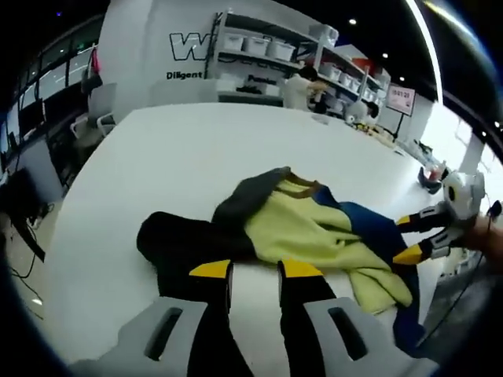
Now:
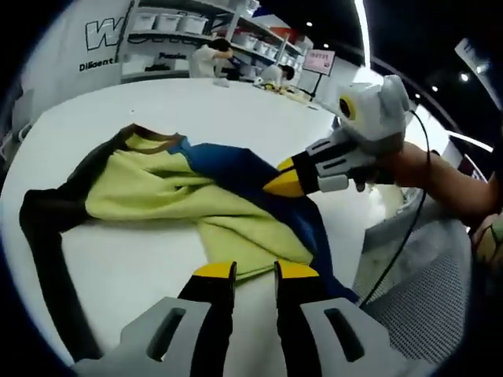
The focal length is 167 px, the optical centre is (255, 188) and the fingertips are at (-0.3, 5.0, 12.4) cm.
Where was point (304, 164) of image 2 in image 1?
[419, 228]
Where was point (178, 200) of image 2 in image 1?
[340, 253]
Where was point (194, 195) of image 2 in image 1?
[350, 249]
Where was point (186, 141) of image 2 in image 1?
[330, 193]
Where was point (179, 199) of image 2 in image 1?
[340, 252]
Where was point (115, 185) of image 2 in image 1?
[287, 232]
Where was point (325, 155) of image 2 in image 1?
[430, 220]
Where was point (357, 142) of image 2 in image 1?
[453, 218]
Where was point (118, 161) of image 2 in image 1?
[285, 206]
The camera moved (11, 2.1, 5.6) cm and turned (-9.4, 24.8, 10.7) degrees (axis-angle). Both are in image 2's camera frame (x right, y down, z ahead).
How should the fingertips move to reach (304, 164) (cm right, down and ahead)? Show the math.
In image 1: (419, 228)
Lens distortion: too large to triangulate
Estimated depth ≈ 18.8 cm
Right of the camera ≈ 5.8 cm
Down from the camera ≈ -2.8 cm
From the fingertips = (right, down, depth) - fingertips = (5.8, -2.8, 18.8) - (-0.3, 5.0, 12.4) = (6.1, -7.8, 6.4) cm
Between the fingers? no
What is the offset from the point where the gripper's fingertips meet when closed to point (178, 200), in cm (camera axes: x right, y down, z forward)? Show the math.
In image 1: (340, 253)
Lens distortion: too large to triangulate
Estimated depth ≈ 16.0 cm
Right of the camera ≈ -7.9 cm
Down from the camera ≈ 1.3 cm
From the fingertips = (right, down, depth) - fingertips = (-7.9, 1.3, 16.0) - (-0.3, 5.0, 12.4) = (-7.6, -3.7, 3.6) cm
Between the fingers? no
